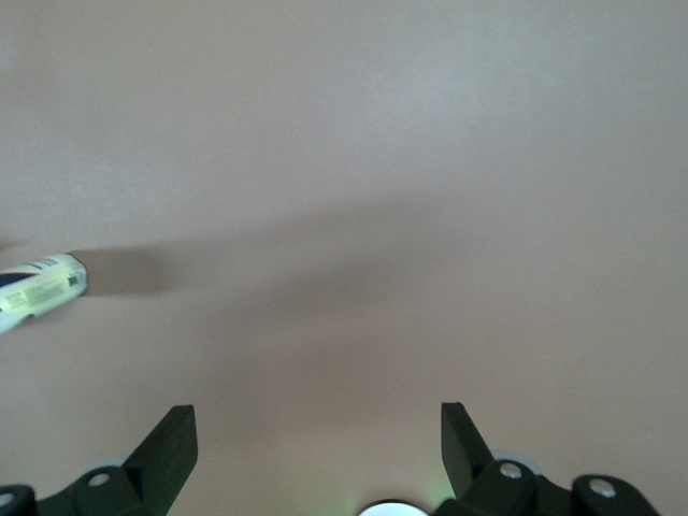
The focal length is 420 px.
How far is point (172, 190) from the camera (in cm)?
59.2
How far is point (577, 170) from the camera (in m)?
0.53
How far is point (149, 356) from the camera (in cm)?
66.7
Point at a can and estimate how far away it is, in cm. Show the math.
Position in the image: (42, 286)
Edge pixels: (26, 264), (47, 311)
Span in pixels = √((47 − 26)² + (311 − 264)²) = 51 px
Physical span ≈ 7.0 cm
Distance from the camera = focal length × physical span ÷ span in pixels = 420 × 7.0 ÷ 51 = 57.6 cm
